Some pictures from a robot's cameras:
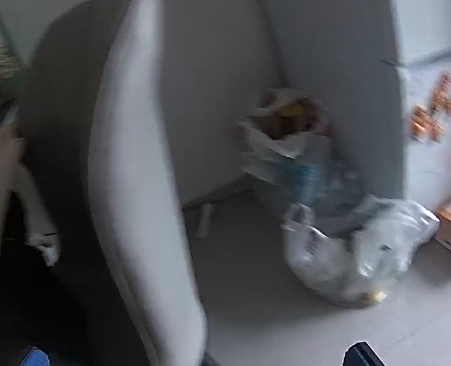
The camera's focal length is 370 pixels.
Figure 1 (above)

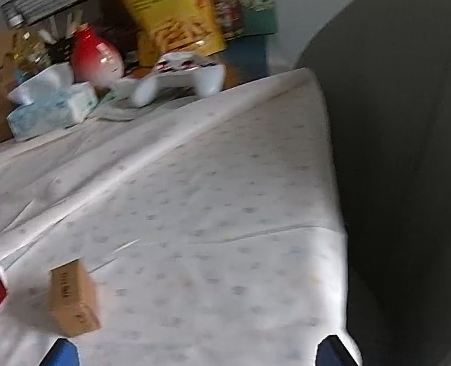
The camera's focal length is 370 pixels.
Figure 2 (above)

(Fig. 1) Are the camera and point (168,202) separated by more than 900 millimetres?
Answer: Nope.
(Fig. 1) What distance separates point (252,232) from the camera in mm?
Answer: The distance from the camera to point (252,232) is 1225 millimetres.
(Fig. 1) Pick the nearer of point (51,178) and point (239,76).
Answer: Of the two, point (51,178) and point (239,76), the one nearest the camera is point (51,178).
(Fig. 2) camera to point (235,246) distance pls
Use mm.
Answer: From where the picture was taken, point (235,246) is about 276 millimetres away.
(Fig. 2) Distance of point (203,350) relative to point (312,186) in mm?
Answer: Measured point to point, point (312,186) and point (203,350) are 180 millimetres apart.
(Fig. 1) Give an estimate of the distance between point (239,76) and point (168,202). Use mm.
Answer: Going straight from point (239,76) to point (168,202) covers 831 millimetres.
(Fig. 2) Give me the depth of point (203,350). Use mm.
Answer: In camera coordinates, point (203,350) has a depth of 206 millimetres.
